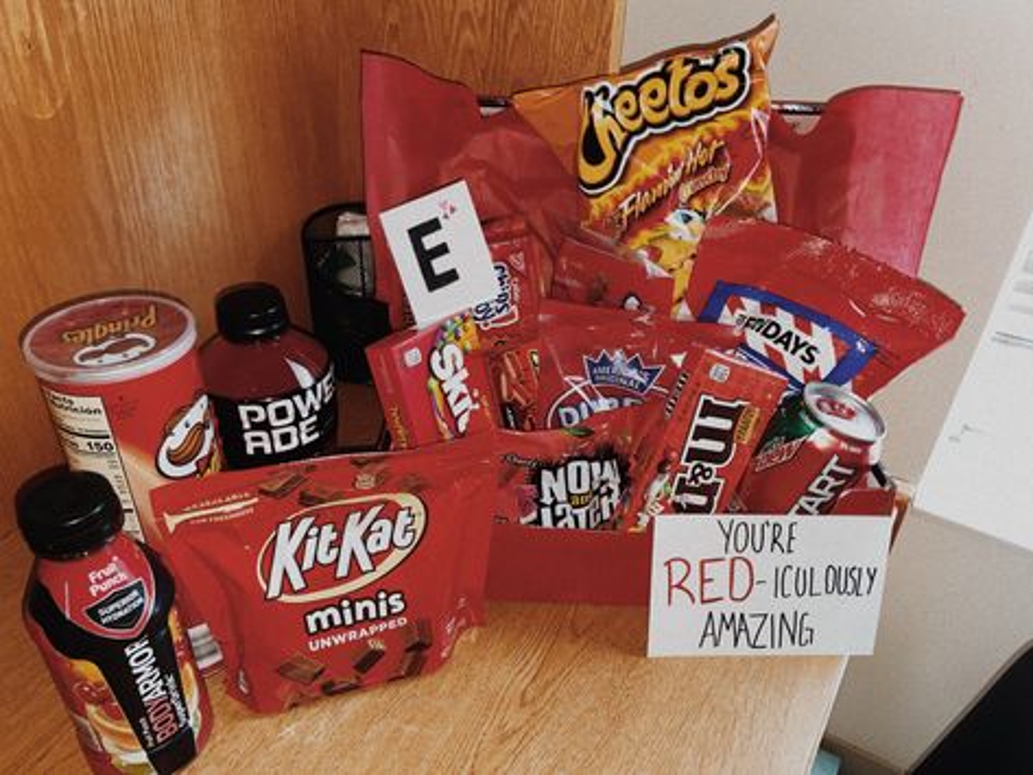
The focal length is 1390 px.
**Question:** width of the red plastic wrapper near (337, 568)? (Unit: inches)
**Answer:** roughly 6.4 in

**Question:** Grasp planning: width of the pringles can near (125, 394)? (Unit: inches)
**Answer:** Just about 3.2 in.

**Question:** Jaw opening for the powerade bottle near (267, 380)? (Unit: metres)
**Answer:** Roughly 0.071 m.

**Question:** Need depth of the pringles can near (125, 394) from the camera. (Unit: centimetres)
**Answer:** 71.3 cm from the camera.

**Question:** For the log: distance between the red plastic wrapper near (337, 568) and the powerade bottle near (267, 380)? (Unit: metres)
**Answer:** That's roughly 0.122 m.

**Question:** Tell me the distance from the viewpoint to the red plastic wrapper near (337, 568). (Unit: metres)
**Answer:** The camera is 0.737 m from the red plastic wrapper near (337, 568).

